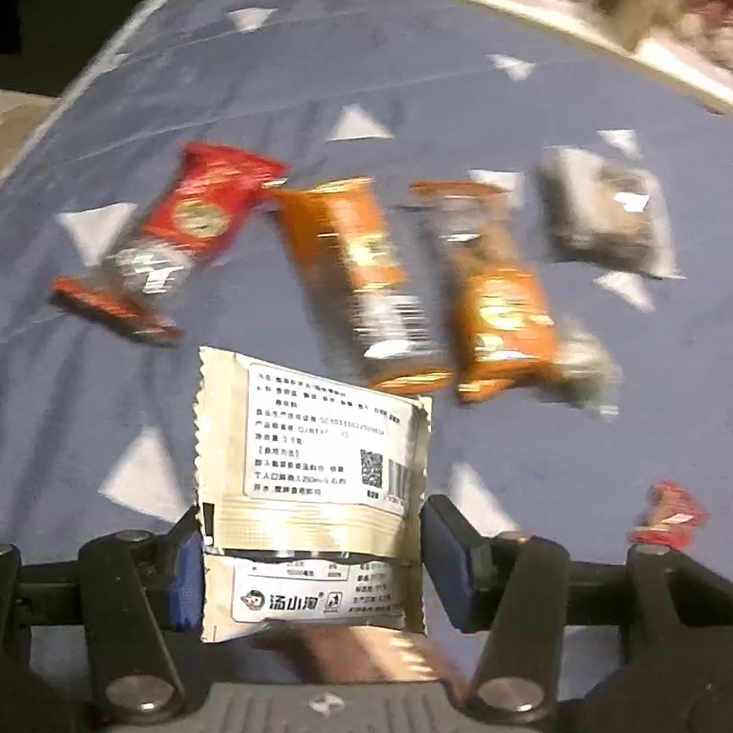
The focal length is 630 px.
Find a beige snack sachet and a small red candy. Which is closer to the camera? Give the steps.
Beige snack sachet: at (315, 465), depth ≈ 13.5 cm
Small red candy: at (669, 511), depth ≈ 28.9 cm
Comparison: 13.5 < 28.9
Closer to the camera: beige snack sachet
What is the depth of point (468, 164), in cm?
39.7
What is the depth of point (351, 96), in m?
0.414
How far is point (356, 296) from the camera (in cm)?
30.0
